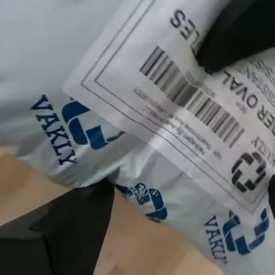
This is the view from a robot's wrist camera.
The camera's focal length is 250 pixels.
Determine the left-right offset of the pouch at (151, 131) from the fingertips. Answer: left: 17 mm
